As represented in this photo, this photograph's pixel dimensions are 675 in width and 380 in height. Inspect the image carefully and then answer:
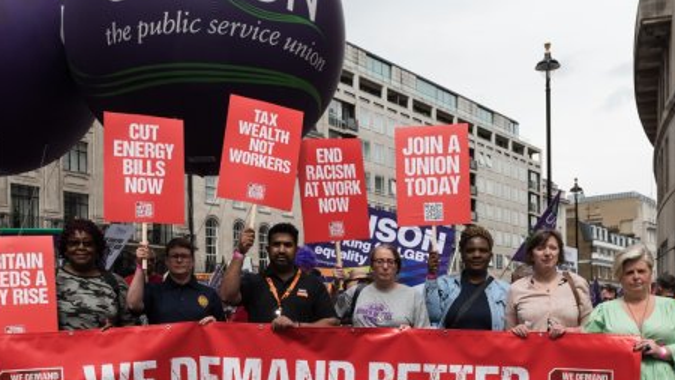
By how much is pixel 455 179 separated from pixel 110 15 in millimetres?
2848

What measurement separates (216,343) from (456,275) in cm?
183

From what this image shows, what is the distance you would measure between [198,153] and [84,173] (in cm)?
3986

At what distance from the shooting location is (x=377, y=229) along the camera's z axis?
12187 mm

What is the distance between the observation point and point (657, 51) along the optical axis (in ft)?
127

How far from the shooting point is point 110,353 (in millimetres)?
5220

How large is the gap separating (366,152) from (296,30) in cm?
7163

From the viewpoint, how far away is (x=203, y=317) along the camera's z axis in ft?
18.3

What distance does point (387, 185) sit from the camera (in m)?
79.8

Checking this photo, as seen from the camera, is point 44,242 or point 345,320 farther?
point 345,320

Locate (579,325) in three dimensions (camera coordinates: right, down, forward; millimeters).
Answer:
(1498, 840, 5417)

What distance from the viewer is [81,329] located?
17.4ft

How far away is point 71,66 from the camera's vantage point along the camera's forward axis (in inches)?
268

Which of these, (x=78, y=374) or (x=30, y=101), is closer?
(x=78, y=374)

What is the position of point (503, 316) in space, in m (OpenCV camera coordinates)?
(1.09, 0.83, 5.71)

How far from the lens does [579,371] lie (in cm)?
519

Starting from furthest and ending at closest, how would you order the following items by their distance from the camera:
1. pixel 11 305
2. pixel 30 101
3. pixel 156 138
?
pixel 30 101 → pixel 156 138 → pixel 11 305

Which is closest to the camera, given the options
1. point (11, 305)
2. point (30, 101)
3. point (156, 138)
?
point (11, 305)

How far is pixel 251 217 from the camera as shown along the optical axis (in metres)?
5.95

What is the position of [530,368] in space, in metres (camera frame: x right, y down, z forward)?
(1.17, 1.08, 5.26)

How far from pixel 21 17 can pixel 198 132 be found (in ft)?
5.89

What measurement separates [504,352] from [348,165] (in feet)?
6.86
